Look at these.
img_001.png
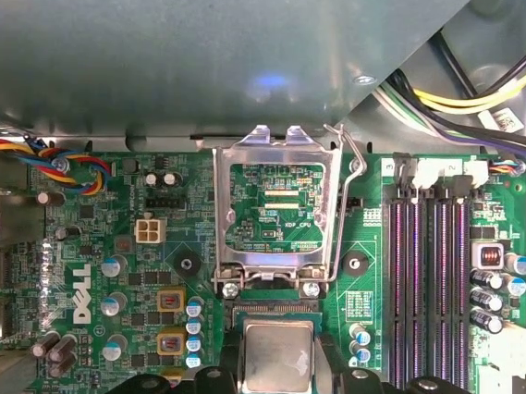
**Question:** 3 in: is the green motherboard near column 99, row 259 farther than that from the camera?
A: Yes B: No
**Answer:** A

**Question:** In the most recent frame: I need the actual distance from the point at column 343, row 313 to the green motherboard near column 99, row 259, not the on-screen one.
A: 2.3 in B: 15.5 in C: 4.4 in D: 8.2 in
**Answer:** C

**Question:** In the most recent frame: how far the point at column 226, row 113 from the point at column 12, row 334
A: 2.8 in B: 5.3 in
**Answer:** B

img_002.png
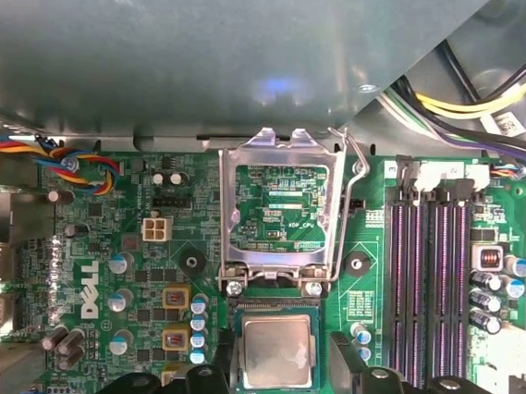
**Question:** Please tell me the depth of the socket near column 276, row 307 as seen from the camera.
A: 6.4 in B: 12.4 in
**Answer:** A

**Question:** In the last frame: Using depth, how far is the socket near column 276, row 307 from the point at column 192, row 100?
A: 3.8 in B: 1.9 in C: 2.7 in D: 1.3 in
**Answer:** A

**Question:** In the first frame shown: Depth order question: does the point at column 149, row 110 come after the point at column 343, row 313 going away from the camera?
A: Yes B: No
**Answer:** B

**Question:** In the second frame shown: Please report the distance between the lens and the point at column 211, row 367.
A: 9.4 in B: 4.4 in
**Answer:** B

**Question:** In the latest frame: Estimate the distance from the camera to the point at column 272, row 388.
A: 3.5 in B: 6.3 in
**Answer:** B

